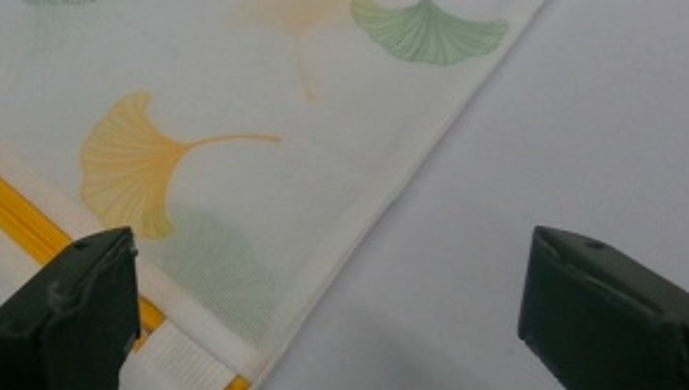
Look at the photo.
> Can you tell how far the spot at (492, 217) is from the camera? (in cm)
16.2 cm.
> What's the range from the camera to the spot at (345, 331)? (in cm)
14.1 cm.
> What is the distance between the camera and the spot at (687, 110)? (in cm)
18.9 cm.
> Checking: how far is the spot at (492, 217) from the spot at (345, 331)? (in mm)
58 mm.
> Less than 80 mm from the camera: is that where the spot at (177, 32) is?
No.
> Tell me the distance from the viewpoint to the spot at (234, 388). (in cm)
13.0 cm.
